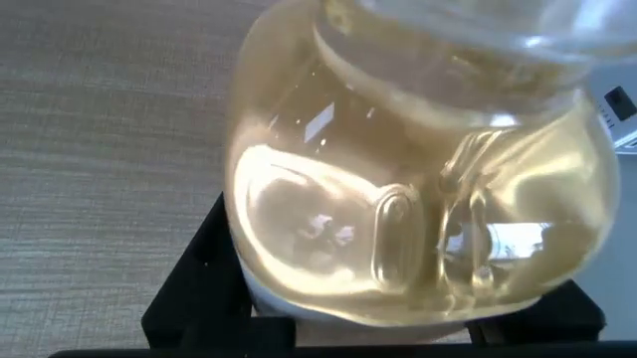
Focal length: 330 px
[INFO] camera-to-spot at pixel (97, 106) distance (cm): 19
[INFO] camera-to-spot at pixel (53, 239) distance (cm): 15
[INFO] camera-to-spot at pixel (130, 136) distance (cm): 19
